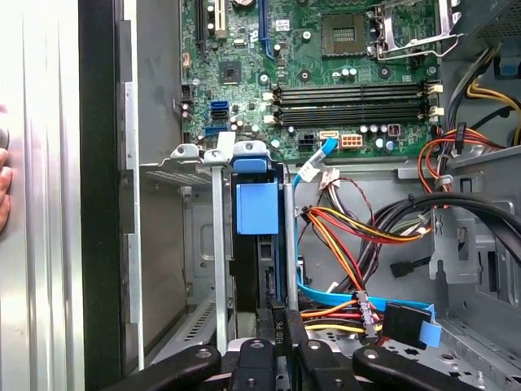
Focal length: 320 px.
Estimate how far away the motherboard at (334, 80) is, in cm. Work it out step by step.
Actual size ≈ 23.6 cm
Edges: (182, 80), (436, 80)
Apparent size = 436 − 182 = 254 px
Distance from the camera = focal length × actual size / apparent size = 320 × 23.6 / 254 = 29.7 cm
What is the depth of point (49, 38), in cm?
34.3
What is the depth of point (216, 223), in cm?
17.1
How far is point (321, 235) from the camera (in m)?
0.26
